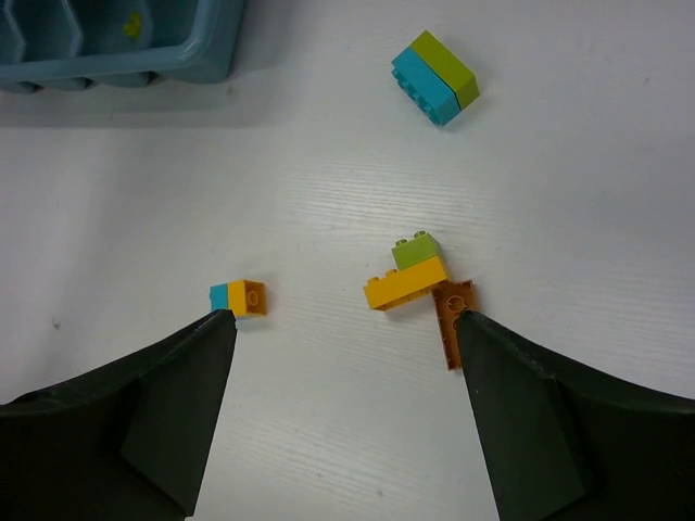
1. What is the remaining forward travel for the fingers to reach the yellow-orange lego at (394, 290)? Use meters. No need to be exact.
Around 0.11 m
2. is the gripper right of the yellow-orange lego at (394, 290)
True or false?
False
